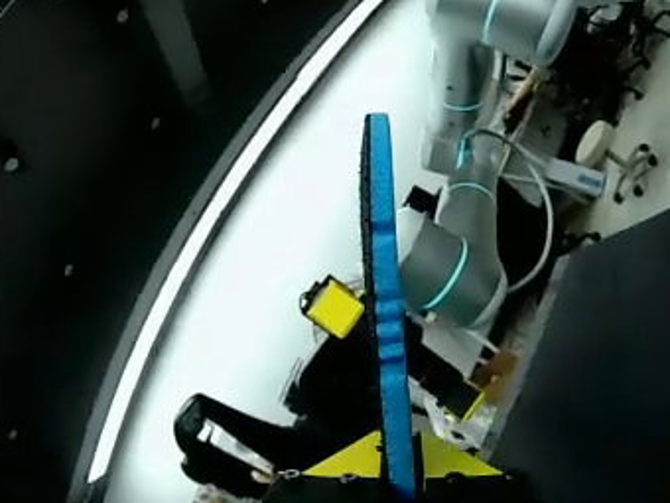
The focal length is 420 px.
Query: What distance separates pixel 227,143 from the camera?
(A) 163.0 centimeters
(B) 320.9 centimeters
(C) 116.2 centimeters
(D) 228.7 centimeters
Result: B
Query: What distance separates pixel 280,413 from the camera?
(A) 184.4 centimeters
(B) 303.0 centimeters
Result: B
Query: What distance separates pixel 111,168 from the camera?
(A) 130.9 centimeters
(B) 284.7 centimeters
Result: B
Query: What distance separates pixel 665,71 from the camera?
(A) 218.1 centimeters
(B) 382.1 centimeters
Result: A
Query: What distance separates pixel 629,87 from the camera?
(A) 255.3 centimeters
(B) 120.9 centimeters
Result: A
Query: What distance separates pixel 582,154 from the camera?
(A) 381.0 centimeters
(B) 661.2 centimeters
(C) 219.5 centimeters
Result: C
